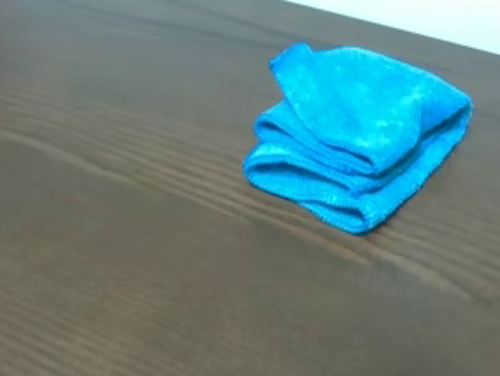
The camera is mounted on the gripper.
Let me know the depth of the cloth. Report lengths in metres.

approximately 0.372 metres

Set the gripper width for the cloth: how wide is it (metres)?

approximately 0.111 metres

